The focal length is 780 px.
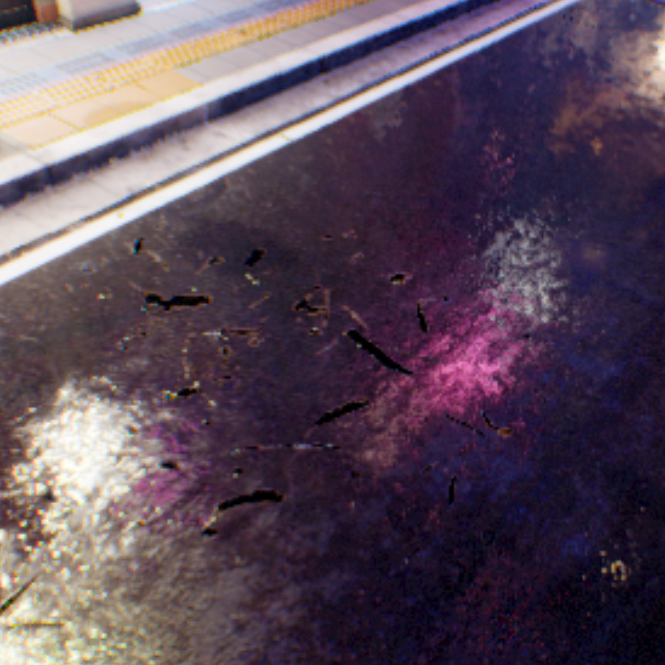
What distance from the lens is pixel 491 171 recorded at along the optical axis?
6.26 m

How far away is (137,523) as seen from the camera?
12.4 feet

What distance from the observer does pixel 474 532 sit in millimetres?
3663

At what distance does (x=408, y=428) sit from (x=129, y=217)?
8.56 feet

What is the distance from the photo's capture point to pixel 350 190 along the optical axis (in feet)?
19.6

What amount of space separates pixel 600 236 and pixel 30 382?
3.83 m

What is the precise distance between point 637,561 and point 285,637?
1.65 m

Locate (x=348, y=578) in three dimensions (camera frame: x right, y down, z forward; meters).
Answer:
(0.10, 1.10, 3.51)

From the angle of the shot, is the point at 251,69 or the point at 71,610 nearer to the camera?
the point at 71,610

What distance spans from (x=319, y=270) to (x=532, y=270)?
1.45 m

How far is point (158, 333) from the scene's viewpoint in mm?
4762

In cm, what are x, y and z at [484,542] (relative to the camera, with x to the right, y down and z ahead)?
(74, 100, 362)

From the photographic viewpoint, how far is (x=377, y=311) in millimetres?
4907

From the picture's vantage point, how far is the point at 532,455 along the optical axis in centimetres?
401

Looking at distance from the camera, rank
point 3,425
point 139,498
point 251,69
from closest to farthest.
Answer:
point 139,498, point 3,425, point 251,69

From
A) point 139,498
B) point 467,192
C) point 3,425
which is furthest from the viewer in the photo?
point 467,192

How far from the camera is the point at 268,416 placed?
14.0 ft

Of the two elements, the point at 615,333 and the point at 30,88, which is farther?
the point at 30,88

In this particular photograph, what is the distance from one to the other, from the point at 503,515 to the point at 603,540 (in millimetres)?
502

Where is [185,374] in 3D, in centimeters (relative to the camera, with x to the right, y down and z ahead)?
(-74, 24, 451)

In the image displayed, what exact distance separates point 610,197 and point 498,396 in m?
2.57

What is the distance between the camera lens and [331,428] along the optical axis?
4.19 meters

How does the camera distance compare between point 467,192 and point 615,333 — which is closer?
point 615,333
